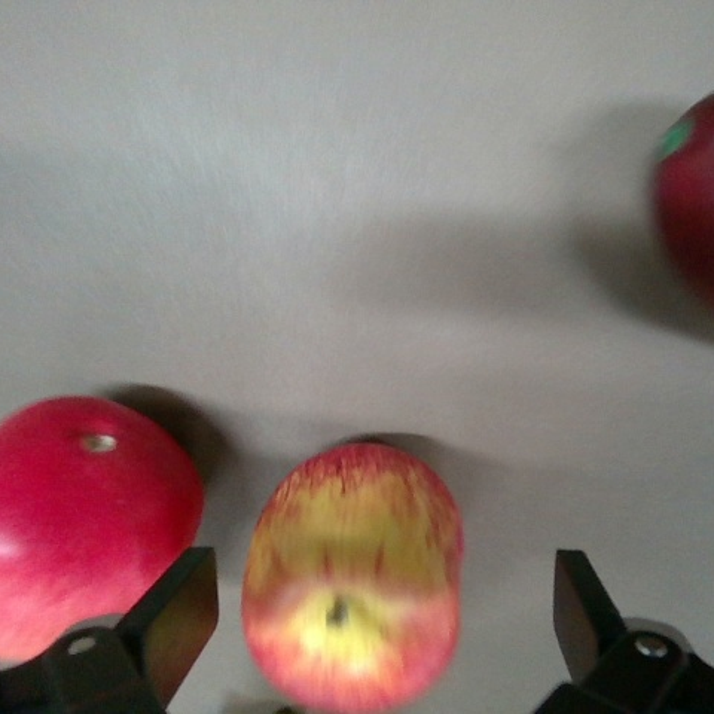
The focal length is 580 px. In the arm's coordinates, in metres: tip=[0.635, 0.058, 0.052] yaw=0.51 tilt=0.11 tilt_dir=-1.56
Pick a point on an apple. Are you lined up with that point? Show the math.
Apple: at (353, 571)
Where the gripper would land: (385, 581)
Error right in the picture ~ -0.007 m
Error up in the picture ~ 0.010 m
Picture right, in the arm's axes = (cos(yaw), sin(yaw)) = (cos(0.51), sin(0.51)) = (0.873, 0.488)
Picture up, in the arm's axes = (-sin(yaw), cos(yaw)) = (-0.488, 0.873)
Move = error right * picture right + error up * picture up = -0.007 * (0.873, 0.488) + 0.010 * (-0.488, 0.873) = (-0.011, 0.005) m
Target = tip + move = (0.635, 0.058) + (-0.011, 0.005) = (0.624, 0.063) m
Distance to move = sqrt((-0.011)**2 + 0.005**2) = 0.012 m
Lined up (within 0.02 m)? 0.012 < 0.02, so yes
